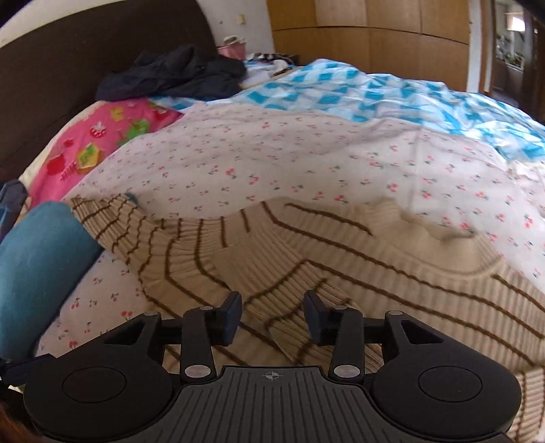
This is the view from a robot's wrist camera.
The folded sleeve seen at <276, 300> appears at a camera distance of 200 millimeters.
Of pixel <282, 51> and pixel <423, 149>, the one sitting further away is pixel <282, 51>.
The camera is separated from pixel <399, 139> by 333 millimeters.
Measured in 3D, the distance from pixel <347, 180> to the folded sleeve seen at <276, 300> is 193 millimeters.
Of pixel <189, 140> and pixel <407, 163>, the more distant from the viewpoint is pixel <189, 140>.
From the lens, pixel <347, 180> is about 315 millimeters away.
Pixel <252, 154> sits 385 millimeters from the camera.
